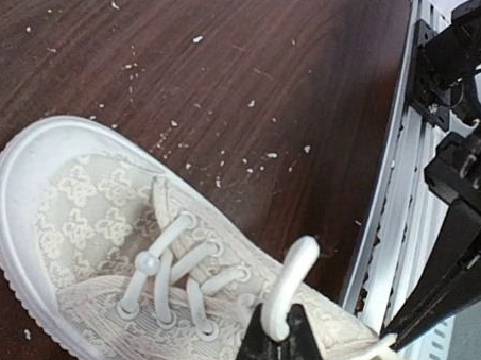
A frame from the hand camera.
Where does the shoe located at (67, 198) sit, left or right, with respect to the gripper?
left
The shoe located at (67, 198) — how far ahead of the fingertips along the approach axis (m)? Digits only.
0.041
In the gripper frame, how far must I translate up or down so I'm aligned with the shoe located at (67, 198) (m)?
up by 0.011
